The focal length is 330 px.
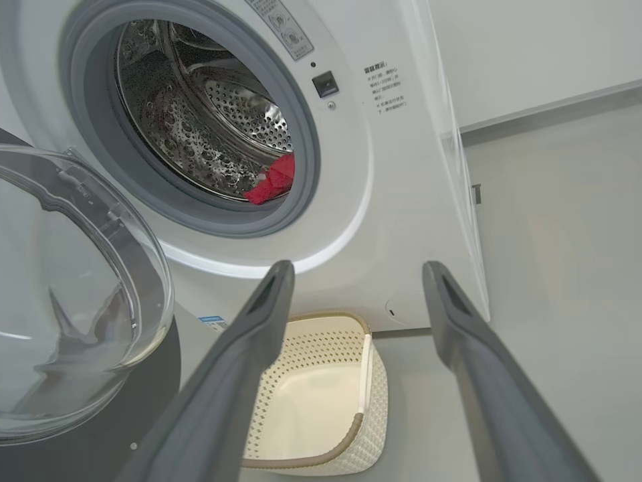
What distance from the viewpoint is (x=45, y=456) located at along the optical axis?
0.25m

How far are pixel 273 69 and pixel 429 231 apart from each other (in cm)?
25.1

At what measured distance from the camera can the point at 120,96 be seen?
0.48 meters

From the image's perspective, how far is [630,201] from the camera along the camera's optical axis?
56.6 centimetres

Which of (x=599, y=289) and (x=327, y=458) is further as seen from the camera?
(x=599, y=289)

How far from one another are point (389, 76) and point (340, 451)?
1.361 ft

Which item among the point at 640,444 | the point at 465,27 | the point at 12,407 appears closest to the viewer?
the point at 12,407

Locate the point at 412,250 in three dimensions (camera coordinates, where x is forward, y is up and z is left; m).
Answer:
(0.430, -0.012, -0.124)

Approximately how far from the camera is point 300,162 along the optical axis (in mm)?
400

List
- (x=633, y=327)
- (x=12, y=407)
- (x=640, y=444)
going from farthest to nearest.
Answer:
(x=633, y=327) > (x=640, y=444) > (x=12, y=407)

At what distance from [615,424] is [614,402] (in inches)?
1.15

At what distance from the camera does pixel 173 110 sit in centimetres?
72.7

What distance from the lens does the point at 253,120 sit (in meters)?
0.77

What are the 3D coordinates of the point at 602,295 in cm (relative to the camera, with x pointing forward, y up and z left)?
(46.8, -8.4, -44.3)

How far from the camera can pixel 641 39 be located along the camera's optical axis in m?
0.65

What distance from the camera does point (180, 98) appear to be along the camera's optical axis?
2.449ft

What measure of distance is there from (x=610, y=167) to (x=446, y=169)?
0.58m

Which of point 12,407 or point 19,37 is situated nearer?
point 12,407

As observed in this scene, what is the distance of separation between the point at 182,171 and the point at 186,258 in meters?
0.15

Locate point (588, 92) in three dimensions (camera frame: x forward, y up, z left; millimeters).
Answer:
(748, 361, -644)

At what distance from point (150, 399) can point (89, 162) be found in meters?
0.33

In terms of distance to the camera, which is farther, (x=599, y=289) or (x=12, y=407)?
(x=599, y=289)

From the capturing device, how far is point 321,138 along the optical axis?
14.79 inches
